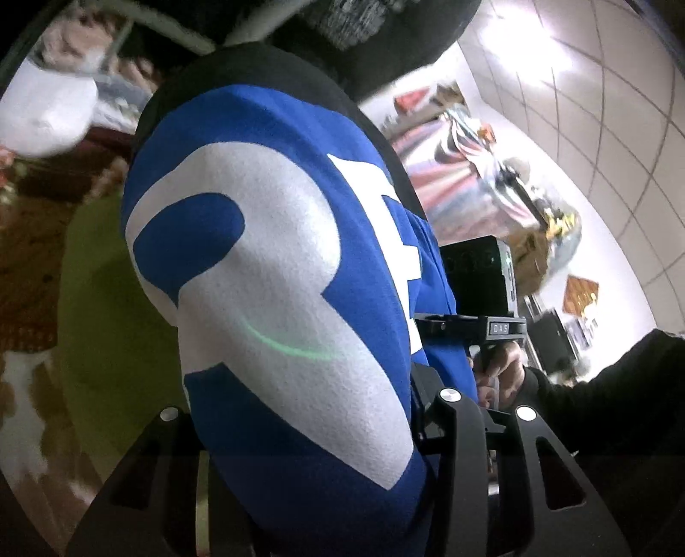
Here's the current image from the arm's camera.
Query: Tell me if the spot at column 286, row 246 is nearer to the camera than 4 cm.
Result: nope
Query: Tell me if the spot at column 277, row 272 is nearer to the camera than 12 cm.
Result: yep
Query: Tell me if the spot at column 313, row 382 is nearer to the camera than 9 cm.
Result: yep
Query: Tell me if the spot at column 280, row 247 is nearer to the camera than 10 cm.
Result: yep
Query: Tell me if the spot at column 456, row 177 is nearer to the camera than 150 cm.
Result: nope
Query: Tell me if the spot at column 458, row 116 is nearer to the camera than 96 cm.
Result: nope
